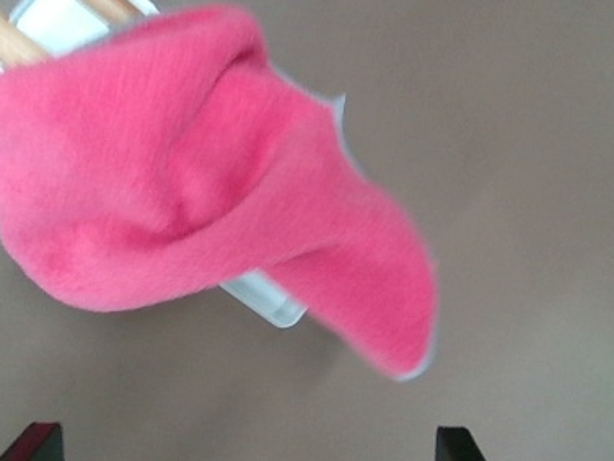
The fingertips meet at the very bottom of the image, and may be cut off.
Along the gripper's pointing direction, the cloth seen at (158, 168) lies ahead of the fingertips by 74 mm.
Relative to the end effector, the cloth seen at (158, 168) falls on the left.
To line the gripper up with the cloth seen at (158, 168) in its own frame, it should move 39 mm to the left and 68 mm up.
